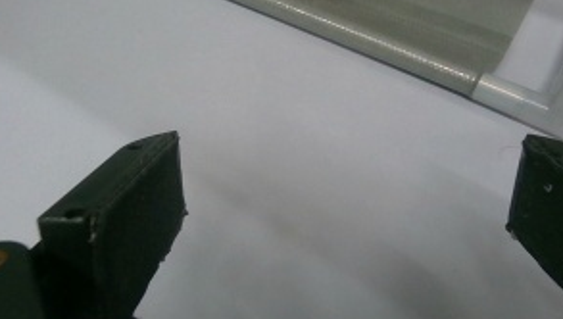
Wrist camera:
quick check: the surface at (369, 266) or the surface at (546, 41) closer to cam?
The closer one is the surface at (369, 266).
Which is more close to camera, the surface at (162, 250) or the surface at (289, 4)?
Closer: the surface at (162, 250)
Tell which is farther away: the surface at (537, 258) or the surface at (529, 83).
The more distant is the surface at (529, 83).
Please compute the straight-line distance between the surface at (162, 250) and the surface at (529, 83). No need to be exact.
Estimated: 15 cm.
The surface at (367, 29) is how far from the camera? No need to be exact.
17 cm from the camera.
